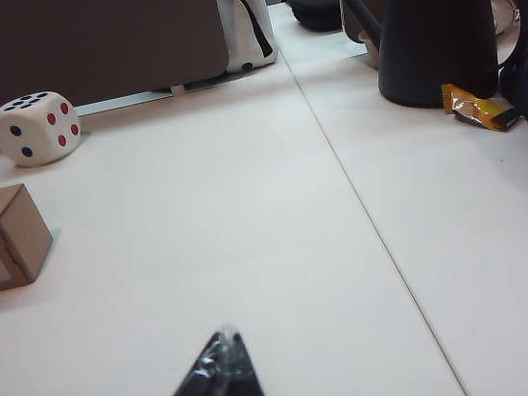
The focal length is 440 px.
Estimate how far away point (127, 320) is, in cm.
31.9
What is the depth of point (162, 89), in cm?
81.3
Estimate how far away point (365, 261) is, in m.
0.324
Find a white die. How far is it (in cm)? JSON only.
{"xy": [37, 127], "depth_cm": 57.3}
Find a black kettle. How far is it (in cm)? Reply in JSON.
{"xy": [444, 21], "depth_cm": 47.8}
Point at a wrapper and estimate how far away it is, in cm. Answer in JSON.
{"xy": [478, 107], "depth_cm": 47.1}
